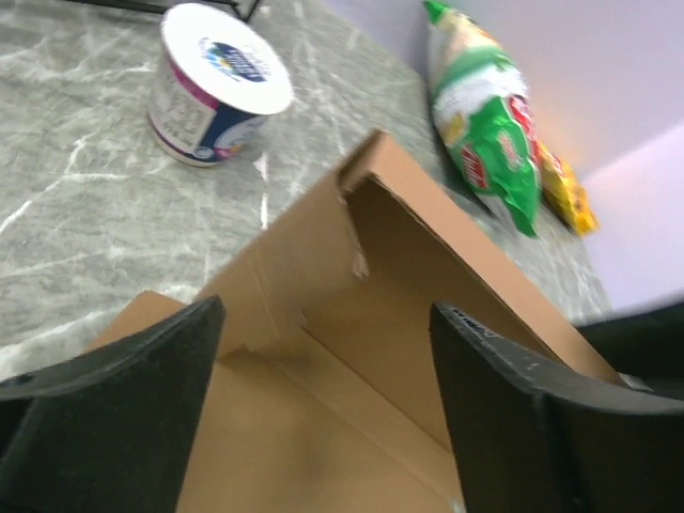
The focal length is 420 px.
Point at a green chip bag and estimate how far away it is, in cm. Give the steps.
Pixel: (486, 119)
Edges: (437, 127), (528, 108)
Apparent size = sqrt((528 - 437)**2 + (127 - 108)**2) = 93 px
Actual size ~ 9.7 cm
Depth = focal length * actual size / apparent size = 420 * 9.7 / 93 = 43.8 cm
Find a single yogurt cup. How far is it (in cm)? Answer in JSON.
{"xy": [213, 91], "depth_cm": 20.1}
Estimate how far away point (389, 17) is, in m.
0.52
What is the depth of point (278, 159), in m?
0.31
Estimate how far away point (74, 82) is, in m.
0.23
